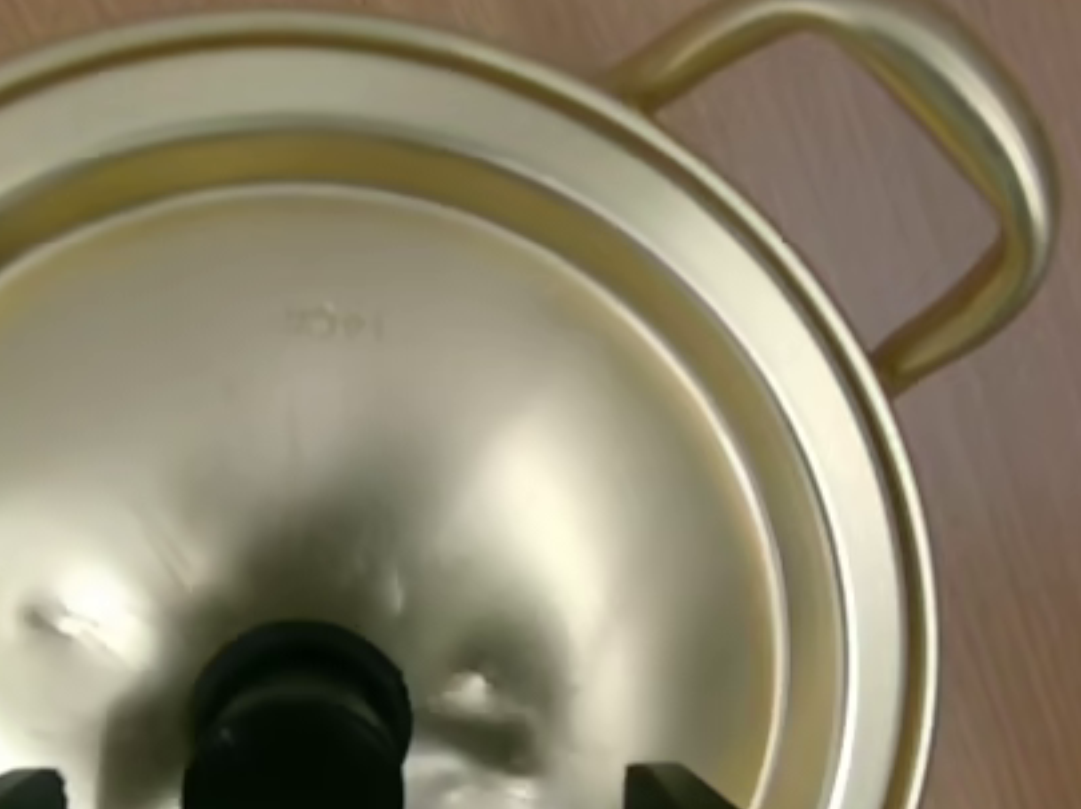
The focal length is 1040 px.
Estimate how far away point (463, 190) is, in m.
0.131
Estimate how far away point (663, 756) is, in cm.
14.7
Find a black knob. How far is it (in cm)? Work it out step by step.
Pixel: (294, 756)
Edges: (191, 750), (400, 773)
Size in the image = sqrt((400 - 191)**2 + (773 - 750)**2) = 210 px
Actual size ~ 2.3 cm
Distance = focal length * actual size / size in the image = 1040 * 2.3 / 210 = 11.4 cm
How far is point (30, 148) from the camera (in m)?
0.121
